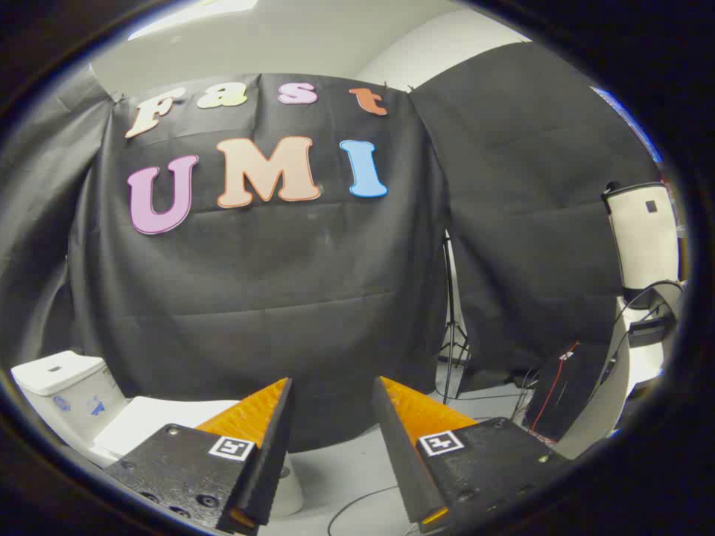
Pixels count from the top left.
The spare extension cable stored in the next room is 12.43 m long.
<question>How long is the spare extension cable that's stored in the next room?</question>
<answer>The spare extension cable is 12.43 m long.</answer>
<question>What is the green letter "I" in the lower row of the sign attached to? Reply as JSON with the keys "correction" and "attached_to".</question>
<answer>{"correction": "The letter I is blue, not green", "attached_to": "black fabric"}</answer>
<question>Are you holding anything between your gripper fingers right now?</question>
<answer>No, nothing.</answer>
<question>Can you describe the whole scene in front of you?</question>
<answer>I'm looking through a wide, fisheye-style view at a space hung with black fabric, with colourful letters spelling "Fast UMI" on it. My two gripper fingers, with orange inner parts and black-and-white square markers, reach in from the bottom. There is a white toilet-like object at the lower left, and a thin black stand and some cables on the right.</answer>
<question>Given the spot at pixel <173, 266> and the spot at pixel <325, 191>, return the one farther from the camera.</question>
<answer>spot at pixel <325, 191></answer>
